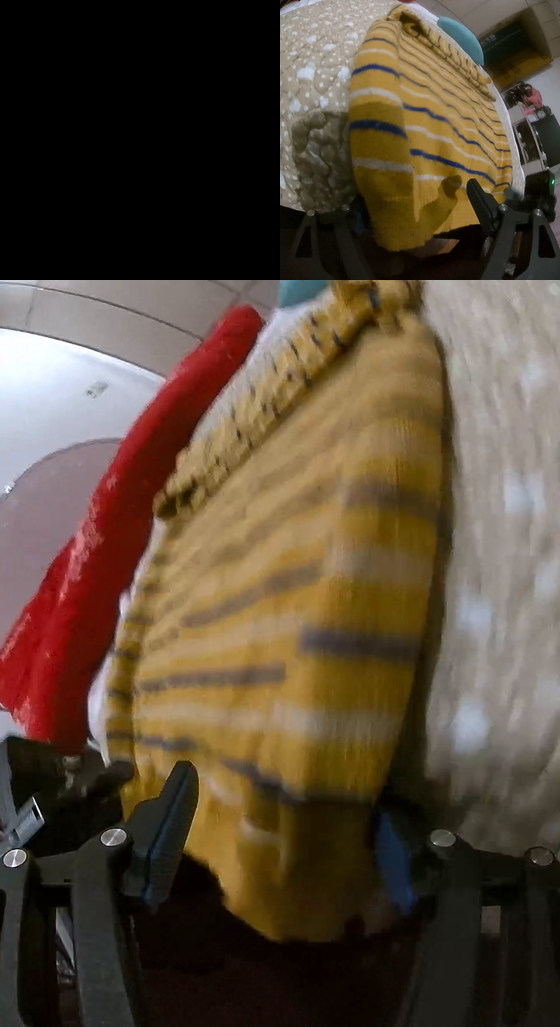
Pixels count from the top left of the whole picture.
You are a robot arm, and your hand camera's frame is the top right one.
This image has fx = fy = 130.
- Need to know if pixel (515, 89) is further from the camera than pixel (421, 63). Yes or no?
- Yes
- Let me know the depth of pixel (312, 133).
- 6.7 cm
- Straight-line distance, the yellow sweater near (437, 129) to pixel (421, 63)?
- 11.9 cm
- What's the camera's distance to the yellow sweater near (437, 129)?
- 12.5 cm
